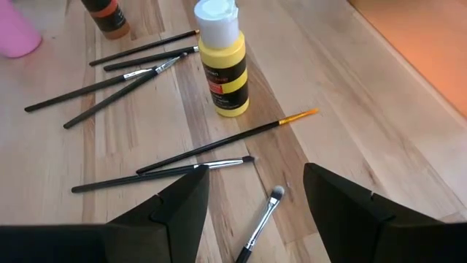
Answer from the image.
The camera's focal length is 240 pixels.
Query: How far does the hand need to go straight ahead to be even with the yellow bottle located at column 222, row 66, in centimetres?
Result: 8 cm
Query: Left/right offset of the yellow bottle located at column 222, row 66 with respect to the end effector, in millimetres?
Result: left by 22 mm
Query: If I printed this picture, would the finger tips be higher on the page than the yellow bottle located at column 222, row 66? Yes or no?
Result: no
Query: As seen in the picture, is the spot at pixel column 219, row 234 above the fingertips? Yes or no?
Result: no
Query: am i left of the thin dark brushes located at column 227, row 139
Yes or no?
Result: no
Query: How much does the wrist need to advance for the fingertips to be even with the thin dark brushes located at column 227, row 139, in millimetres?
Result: 97 mm
